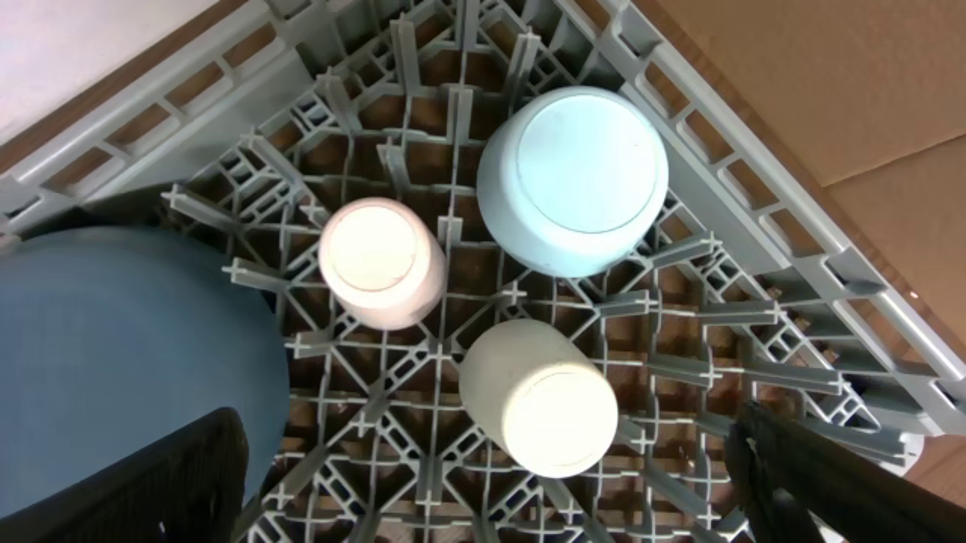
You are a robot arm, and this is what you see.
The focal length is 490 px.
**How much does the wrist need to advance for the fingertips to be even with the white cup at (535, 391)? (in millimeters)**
about 111 mm

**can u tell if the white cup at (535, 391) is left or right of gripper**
right

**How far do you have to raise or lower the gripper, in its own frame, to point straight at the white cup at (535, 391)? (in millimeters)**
down 74 mm

